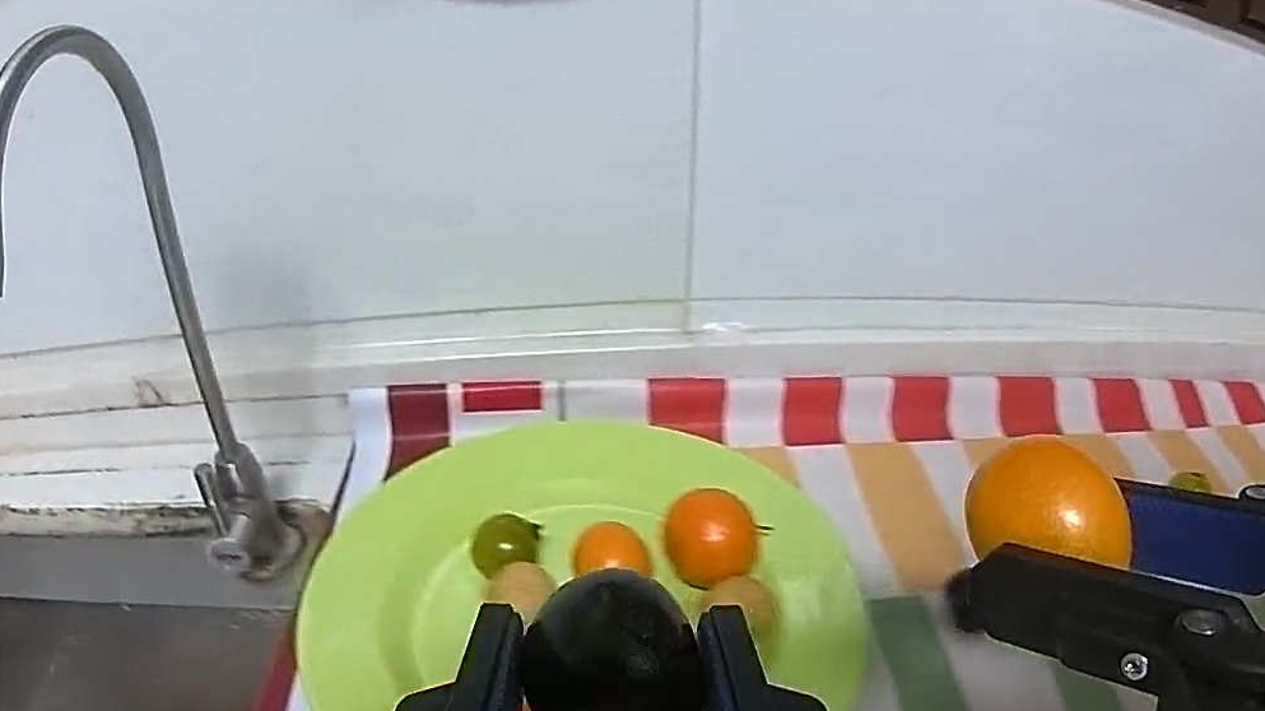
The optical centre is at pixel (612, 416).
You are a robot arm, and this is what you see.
camera frame is x right, y down, z forward. where is the curved faucet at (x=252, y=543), in centimeters?
Answer: -15.9, 5.1, 32.2
